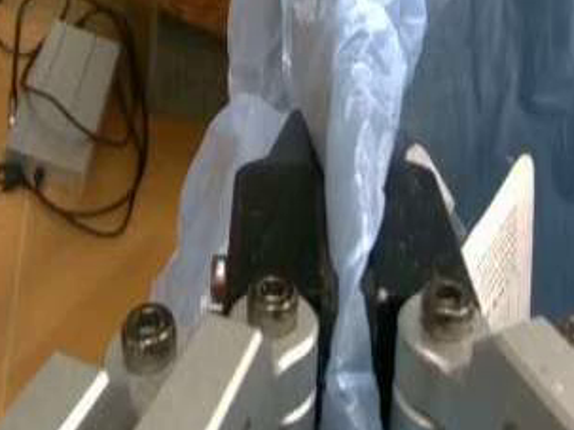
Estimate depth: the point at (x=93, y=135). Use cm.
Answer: 102.1
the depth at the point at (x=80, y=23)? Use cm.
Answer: 117.3
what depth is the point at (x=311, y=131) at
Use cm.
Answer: 12.3
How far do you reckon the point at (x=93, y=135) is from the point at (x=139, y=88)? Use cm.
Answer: 16.3
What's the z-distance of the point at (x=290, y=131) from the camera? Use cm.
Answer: 12.6
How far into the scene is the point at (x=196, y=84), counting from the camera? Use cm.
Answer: 114.2
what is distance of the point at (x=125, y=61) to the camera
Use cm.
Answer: 117.2
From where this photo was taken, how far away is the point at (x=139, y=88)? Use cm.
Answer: 115.5
